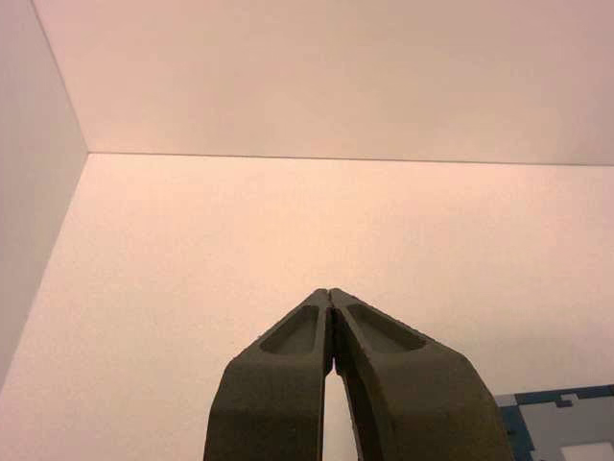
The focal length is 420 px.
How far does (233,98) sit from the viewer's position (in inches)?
22.63

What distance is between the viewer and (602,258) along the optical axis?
598mm

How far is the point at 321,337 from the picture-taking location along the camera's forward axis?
0.100 m

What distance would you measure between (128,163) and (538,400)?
60.0 centimetres

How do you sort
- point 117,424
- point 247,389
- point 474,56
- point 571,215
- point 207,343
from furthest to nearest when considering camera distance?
1. point 571,215
2. point 474,56
3. point 207,343
4. point 117,424
5. point 247,389

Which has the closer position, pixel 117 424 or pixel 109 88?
pixel 117 424

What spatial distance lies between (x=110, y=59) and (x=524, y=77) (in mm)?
552

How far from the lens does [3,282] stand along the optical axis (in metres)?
0.426

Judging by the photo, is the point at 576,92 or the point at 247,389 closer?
the point at 247,389

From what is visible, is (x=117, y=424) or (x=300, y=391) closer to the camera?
(x=300, y=391)

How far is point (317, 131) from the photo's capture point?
0.628 meters

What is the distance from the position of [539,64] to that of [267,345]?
622 mm

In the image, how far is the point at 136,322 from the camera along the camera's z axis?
1.564 ft

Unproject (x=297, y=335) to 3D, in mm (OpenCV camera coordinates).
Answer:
(-2, 25, 99)

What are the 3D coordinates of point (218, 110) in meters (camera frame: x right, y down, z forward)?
(-0.126, -0.170, 0.590)

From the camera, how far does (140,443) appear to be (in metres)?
0.403

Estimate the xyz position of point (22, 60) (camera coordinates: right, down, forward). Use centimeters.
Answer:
(-31.4, -18.8, 45.2)

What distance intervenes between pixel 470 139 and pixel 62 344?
62.8 cm

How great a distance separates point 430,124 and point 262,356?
1.991ft

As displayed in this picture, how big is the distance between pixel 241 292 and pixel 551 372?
0.380m

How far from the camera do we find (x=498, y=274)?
0.565 meters

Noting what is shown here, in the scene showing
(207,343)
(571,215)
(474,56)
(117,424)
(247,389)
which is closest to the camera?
(247,389)

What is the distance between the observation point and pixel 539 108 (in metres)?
0.618
